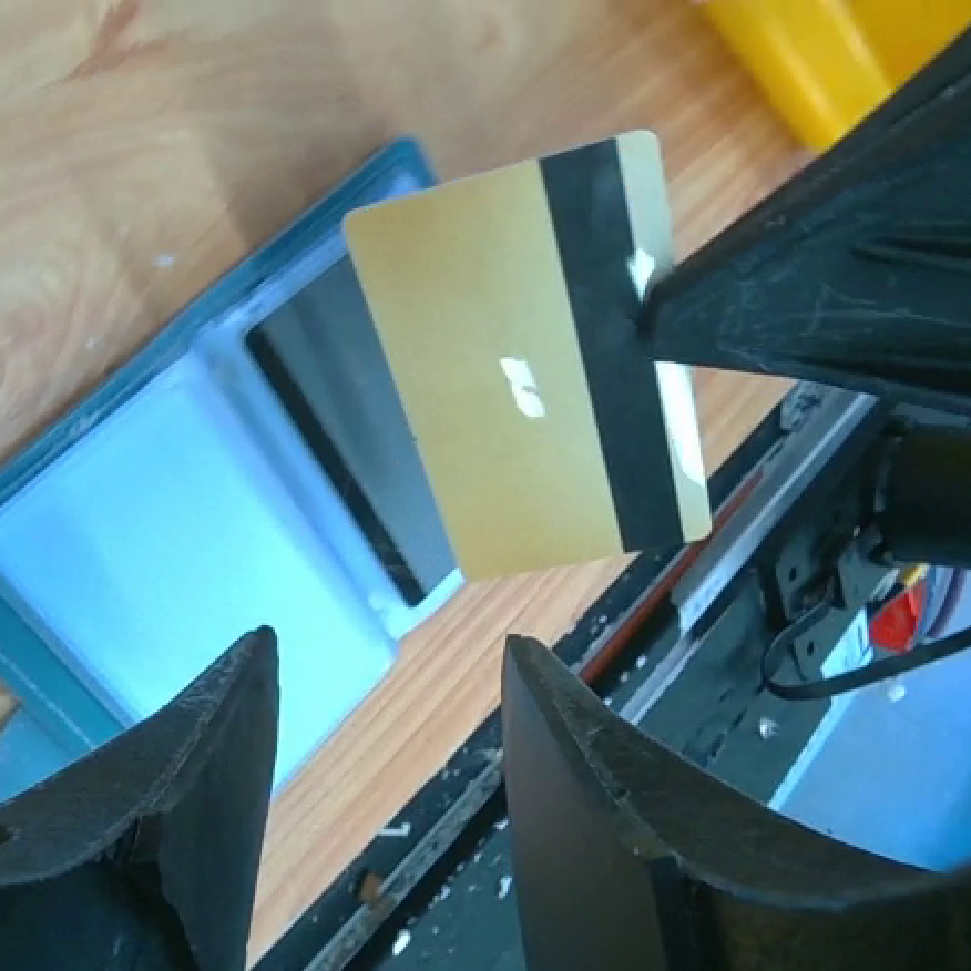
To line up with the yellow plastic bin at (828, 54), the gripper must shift right.
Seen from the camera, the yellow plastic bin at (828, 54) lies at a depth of 0.299 m.
